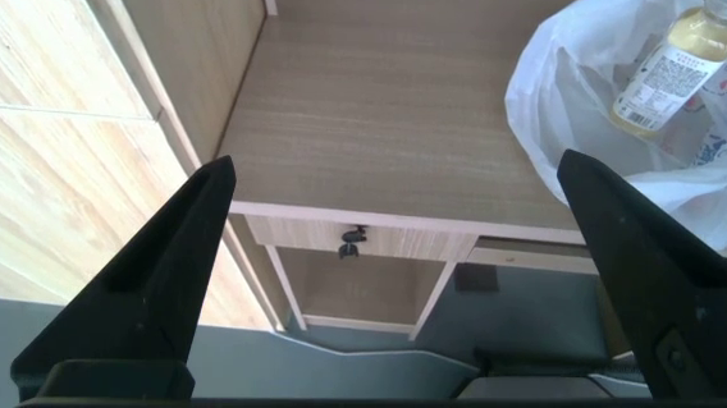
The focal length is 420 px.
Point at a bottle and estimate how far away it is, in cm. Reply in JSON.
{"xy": [684, 62], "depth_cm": 42.7}
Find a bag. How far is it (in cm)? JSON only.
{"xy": [588, 49], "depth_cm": 55.3}
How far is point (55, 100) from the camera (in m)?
0.361
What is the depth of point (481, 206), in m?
0.453
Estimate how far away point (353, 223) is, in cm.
48.6
